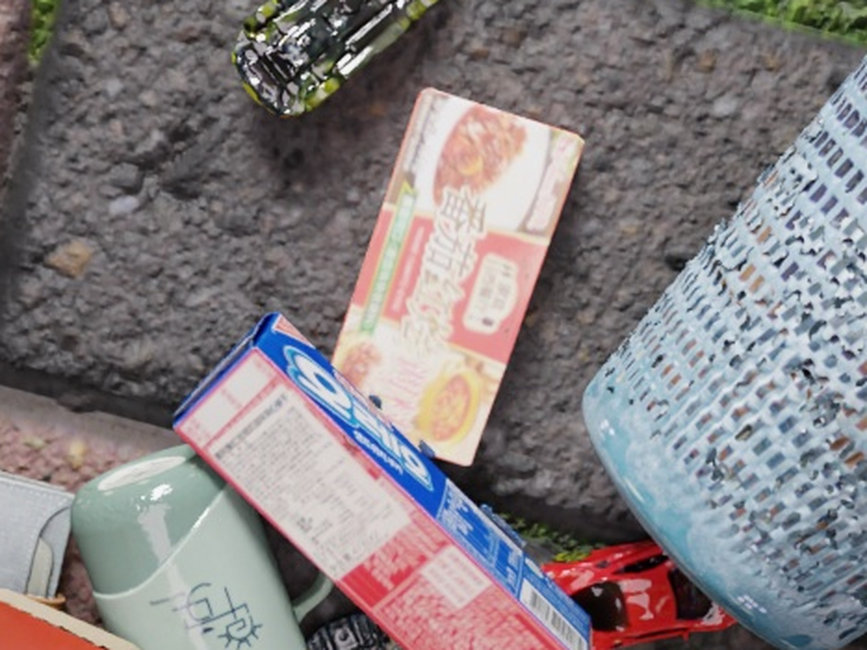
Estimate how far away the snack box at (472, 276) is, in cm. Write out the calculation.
Opposite edges: (520, 115), (408, 437)
Real span ≈ 15.2 cm
Apparent span = √((520 − 408)² + (437 − 115)²) = 341 px
Focal length ≈ 1700 px
Distance = focal length × real span / apparent span = 1700 × 15.2 / 341 = 75.8 cm
